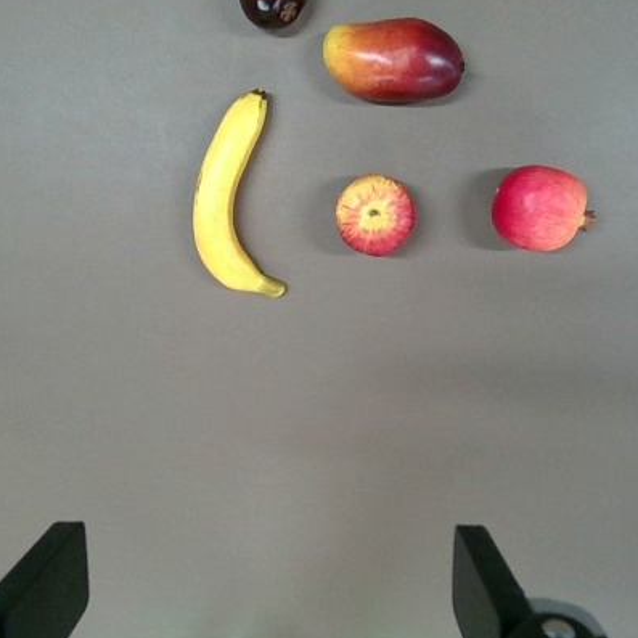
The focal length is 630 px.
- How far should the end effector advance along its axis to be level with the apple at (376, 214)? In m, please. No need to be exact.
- 0.39 metres
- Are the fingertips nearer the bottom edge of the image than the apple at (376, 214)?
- yes
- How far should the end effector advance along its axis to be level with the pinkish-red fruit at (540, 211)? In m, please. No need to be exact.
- 0.37 metres
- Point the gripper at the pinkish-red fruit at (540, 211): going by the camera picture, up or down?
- up
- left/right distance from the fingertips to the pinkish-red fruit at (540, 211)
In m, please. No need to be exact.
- 0.20 metres right
